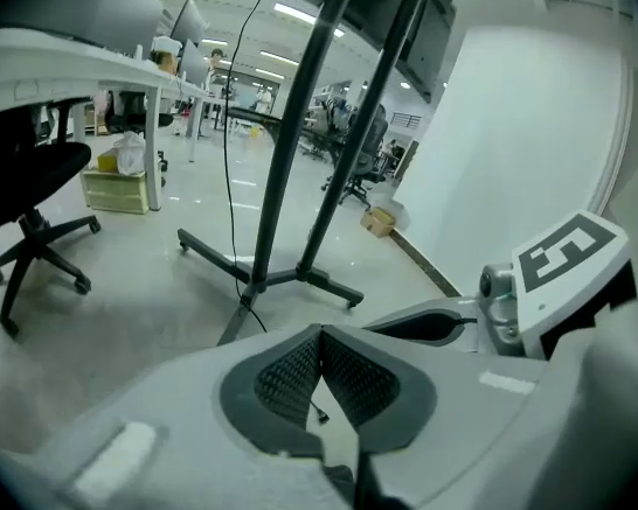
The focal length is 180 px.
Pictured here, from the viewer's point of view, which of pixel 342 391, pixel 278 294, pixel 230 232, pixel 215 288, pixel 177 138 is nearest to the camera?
pixel 342 391

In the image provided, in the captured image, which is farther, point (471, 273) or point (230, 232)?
point (471, 273)

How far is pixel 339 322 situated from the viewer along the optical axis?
28.05 inches

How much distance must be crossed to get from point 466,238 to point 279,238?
1307 mm

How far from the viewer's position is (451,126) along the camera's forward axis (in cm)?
103.1

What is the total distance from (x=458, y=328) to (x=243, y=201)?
55.25 inches

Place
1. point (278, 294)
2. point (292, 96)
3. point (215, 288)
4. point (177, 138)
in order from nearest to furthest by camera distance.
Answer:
point (292, 96), point (215, 288), point (278, 294), point (177, 138)

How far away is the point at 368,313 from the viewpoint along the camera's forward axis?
0.81 meters

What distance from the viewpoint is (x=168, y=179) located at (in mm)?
1099

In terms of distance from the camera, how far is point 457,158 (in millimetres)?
1048

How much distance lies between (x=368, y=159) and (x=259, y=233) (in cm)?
163.5

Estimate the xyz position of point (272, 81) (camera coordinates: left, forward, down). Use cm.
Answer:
(127.6, 344.8, -474.7)

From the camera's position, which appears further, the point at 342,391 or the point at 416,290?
the point at 416,290

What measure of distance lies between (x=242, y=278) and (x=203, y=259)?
26.5cm

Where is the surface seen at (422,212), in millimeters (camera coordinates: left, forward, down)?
(-894, 1368, -352)

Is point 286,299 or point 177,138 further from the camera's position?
point 177,138

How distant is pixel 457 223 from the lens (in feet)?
3.66

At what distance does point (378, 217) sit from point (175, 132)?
12.375 ft

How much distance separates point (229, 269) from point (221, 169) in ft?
5.05

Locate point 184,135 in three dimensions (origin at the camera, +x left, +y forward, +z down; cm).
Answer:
(249.9, 234.3, -214.8)

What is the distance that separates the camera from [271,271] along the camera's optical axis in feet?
2.66

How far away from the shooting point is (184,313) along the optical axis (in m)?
0.50

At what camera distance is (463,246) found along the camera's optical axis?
108.4 centimetres
